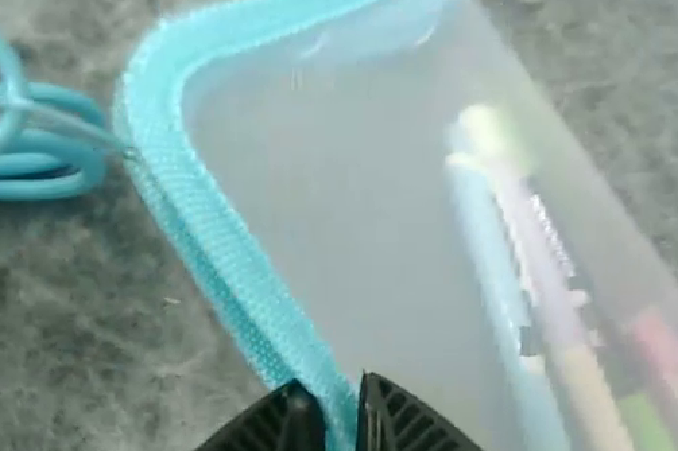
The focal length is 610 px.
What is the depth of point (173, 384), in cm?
17.9
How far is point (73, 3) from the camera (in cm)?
18.0
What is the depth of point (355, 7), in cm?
19.5
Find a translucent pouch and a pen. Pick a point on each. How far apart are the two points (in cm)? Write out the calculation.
Translucent pouch: pixel (361, 177), depth ≈ 19.6 cm
Pen: pixel (542, 280), depth ≈ 21.0 cm
Offset across the image ≈ 7.0 cm
Depth offset = 21.0 − 19.6 = 1.4 cm
Distance = √(offset across the image² + depth offset²) = √(7.0² + 1.4²) = 7.1 cm
